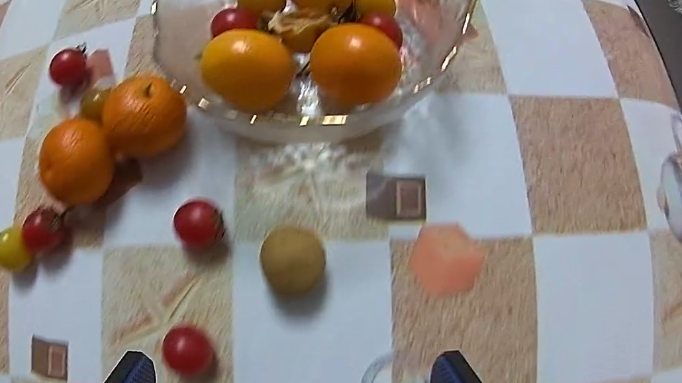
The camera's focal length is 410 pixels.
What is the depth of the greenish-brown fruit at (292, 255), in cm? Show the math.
Actual size ≈ 2.6 cm
Edge pixels: (292, 225), (292, 297)
Apparent size = 297 - 225 = 72 px
Depth = focal length * actual size / apparent size = 410 * 2.6 / 72 = 14.8 cm
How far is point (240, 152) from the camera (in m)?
0.17
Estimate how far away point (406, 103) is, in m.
0.12
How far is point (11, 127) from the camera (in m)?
0.19
